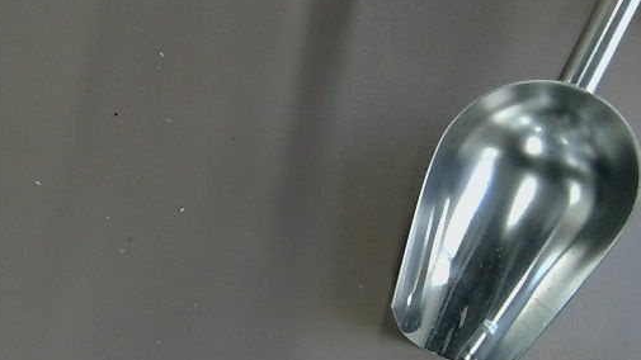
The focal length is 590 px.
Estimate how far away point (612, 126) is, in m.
0.275
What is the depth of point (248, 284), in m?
0.327
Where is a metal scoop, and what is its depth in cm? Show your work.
Location: (533, 180)
Edges: (484, 96), (630, 214)
Apparent size = sqrt((630 - 484)^2 + (214 - 96)^2) = 188 px
Actual size ≈ 8.9 cm
Distance = focal length * actual size / apparent size = 590 * 8.9 / 188 = 27.9 cm
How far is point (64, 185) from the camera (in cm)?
33.7
